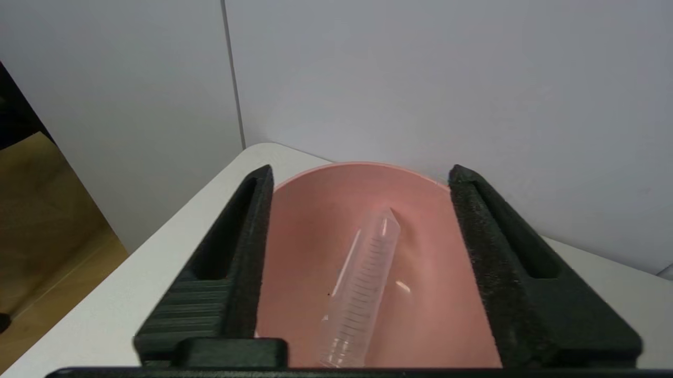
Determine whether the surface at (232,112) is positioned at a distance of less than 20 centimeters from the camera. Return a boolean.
false
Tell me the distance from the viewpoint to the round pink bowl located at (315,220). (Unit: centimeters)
approx. 24.7 centimeters
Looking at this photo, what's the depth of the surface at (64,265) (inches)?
approx. 42.5 inches
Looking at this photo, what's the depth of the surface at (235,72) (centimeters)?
approx. 32.1 centimeters
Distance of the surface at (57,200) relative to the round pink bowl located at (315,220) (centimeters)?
approx. 146.4 centimeters
